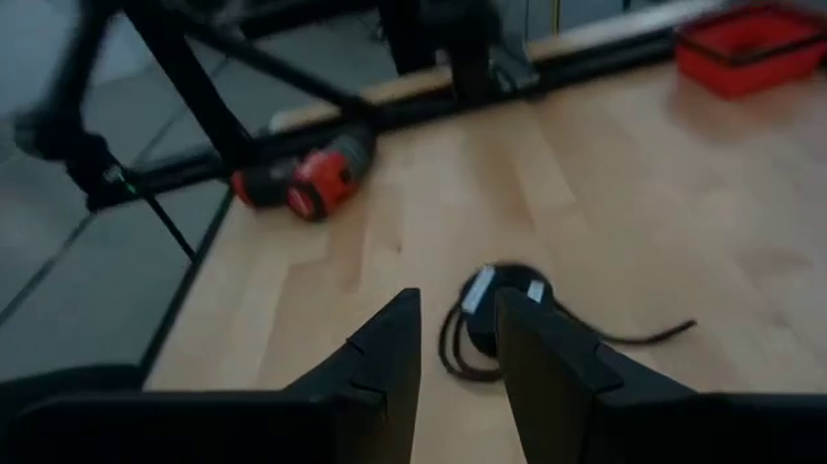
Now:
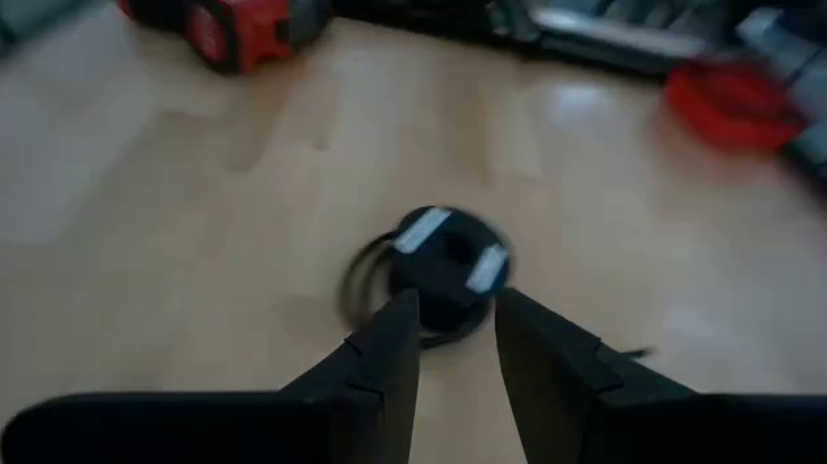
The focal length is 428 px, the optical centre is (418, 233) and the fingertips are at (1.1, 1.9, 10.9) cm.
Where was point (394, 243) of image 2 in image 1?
[462, 309]
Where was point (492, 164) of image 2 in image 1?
[530, 207]
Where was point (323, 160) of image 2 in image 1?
[403, 259]
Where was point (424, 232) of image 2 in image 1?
[479, 292]
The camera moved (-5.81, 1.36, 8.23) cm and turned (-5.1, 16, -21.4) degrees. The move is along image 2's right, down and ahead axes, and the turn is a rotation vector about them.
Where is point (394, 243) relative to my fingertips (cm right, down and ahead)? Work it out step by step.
In image 1: (462, 309)
Lens distortion: small
Without the rotation = (462, 309) rotated by (5.1, -16, 21.4) degrees = (320, 260)
Disparity in x = 320 - 394 = -74 px
Pixels from centre = 320 - 418 = -98 px
Depth = (focal length * move right - pixels from centre * move ahead) / disparity = (428 * (-5.81) - (-98) * 8.23) / (-74) = (-2486.68 - (-806.54)) / (-74) = -1680.14 / (-74) = 22.7 cm
Right of the camera = (x - centre x) * depth / focal length = (394 - 418) * 22.7 / 428 = -1.3 cm
Down from the camera = (y - centre y) * depth / focal length = (243 - 233) * 22.7 / 428 = 0.5 cm
Offset = (right, down, depth) - fingertips = (-1.3, 0.5, 22.7) - (1.1, 1.9, 10.9) = (-2.4, -1.4, 11.8) cm
Between the fingers? no
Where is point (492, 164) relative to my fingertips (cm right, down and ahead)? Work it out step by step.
In image 1: (530, 207)
Lens distortion: small
Without the rotation = (530, 207) rotated by (5.1, -16, 21.4) degrees = (420, 190)
Disparity in x = 420 - 492 = -72 px
Pixels from centre = 420 - 418 = 2 px
Depth = (focal length * move right - pixels from centre * move ahead) / disparity = (428 * (-5.81) - 2 * 8.23) / (-72) = (-2486.68 - 16.46) / (-72) = -2503.14 / (-72) = 34.8 cm
Right of the camera = (x - centre x) * depth / focal length = (492 - 418) * 34.8 / 428 = 6.0 cm
Down from the camera = (y - centre y) * depth / focal length = (164 - 233) * 34.8 / 428 = -5.6 cm
Offset = (right, down, depth) - fingertips = (6.0, -5.6, 34.8) - (1.1, 1.9, 10.9) = (4.9, -7.5, 23.9) cm
Between the fingers? no
